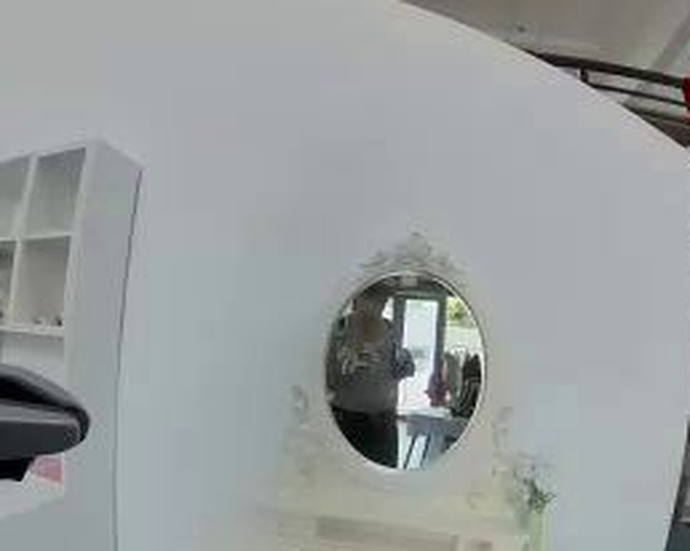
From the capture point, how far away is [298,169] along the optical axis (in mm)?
1314

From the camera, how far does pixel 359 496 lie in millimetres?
1064

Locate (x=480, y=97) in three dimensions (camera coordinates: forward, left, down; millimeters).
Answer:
(1276, -439, -588)

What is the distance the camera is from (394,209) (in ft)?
4.056

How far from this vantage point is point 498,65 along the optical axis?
129.6 cm

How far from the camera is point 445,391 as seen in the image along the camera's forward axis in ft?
3.654

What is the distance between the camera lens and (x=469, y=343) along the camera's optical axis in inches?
44.32

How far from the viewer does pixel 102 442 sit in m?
1.205

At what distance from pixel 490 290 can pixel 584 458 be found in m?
0.575

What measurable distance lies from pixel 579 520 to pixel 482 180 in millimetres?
1070

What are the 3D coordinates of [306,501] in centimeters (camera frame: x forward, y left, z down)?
(108.9, 11.4, 67.9)

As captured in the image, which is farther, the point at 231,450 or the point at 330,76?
the point at 330,76

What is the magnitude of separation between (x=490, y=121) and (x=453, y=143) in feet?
0.483

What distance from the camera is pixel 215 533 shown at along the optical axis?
112.4 cm

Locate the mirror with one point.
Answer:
(402, 367)

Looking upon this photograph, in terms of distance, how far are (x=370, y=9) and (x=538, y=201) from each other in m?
0.933

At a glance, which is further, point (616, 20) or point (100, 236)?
point (616, 20)
